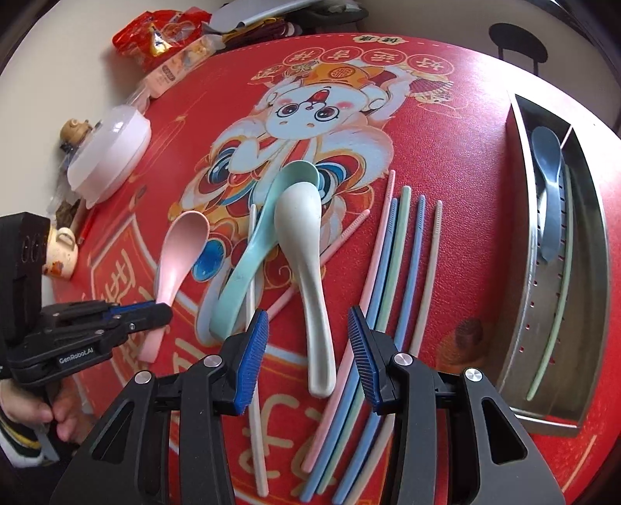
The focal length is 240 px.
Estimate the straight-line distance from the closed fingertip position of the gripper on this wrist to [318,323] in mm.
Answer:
12

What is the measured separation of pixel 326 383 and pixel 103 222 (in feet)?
1.428

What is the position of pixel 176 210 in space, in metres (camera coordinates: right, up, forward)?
(-0.144, 0.053, 0.235)

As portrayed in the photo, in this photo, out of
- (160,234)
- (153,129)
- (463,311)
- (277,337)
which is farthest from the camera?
(153,129)

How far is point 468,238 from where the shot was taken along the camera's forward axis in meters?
0.139

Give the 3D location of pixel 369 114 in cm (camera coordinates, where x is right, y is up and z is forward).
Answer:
(6.4, 14.6, 20.7)

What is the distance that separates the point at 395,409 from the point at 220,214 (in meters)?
0.204

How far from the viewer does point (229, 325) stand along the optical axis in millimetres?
154

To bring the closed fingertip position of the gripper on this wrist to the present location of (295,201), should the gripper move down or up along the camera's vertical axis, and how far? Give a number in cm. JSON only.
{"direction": "up", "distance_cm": 7.4}

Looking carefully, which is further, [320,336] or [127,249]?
[127,249]

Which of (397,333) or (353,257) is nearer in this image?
(397,333)

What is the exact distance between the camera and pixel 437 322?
0.421ft

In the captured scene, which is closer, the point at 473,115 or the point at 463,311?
the point at 463,311

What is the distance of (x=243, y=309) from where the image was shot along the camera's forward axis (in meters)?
0.167

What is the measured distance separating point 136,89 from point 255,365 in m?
0.741

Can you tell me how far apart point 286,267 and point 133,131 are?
37.9 centimetres

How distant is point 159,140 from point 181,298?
1.078ft

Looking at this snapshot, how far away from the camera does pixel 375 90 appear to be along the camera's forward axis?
0.730ft

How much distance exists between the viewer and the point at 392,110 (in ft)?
0.665

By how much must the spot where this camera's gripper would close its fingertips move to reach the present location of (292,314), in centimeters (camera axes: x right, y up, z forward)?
(-1.0, -0.1, 2.8)

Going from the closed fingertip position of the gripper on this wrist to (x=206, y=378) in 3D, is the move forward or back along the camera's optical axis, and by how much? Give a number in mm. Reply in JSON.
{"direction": "back", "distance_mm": 64}

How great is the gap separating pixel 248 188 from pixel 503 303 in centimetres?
22.8

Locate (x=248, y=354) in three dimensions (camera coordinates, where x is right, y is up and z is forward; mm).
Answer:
(-21, -35, 82)

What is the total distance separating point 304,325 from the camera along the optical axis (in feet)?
0.499

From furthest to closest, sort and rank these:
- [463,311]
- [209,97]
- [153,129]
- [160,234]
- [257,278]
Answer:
[153,129], [209,97], [160,234], [257,278], [463,311]

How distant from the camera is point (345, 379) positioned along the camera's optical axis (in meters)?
0.128

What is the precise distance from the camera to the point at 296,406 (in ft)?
0.437
